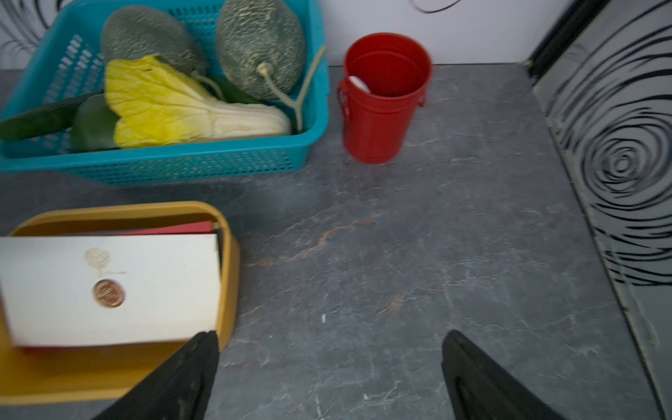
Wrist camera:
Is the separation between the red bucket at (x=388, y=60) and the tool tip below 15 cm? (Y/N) N.
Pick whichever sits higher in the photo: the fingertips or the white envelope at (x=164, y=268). The white envelope at (x=164, y=268).
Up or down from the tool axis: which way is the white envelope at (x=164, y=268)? Down.
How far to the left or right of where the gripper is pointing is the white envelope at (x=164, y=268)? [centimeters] Left by 16.9 cm.
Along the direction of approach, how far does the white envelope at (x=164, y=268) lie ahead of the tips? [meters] 0.125 m.
